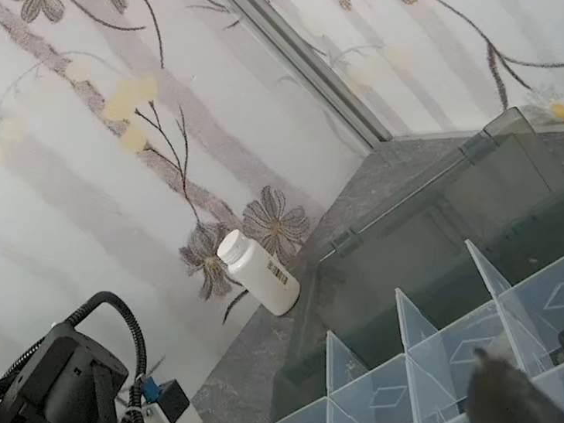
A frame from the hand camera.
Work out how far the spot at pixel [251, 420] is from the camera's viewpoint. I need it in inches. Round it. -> about 24 in
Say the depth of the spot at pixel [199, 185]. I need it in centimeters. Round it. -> about 77 cm
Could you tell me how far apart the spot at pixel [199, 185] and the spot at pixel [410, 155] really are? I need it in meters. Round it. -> about 0.30 m
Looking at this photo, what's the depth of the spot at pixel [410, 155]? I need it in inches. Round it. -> about 28 in
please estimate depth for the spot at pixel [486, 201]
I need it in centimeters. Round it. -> about 54 cm
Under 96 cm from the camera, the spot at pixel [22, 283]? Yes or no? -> yes
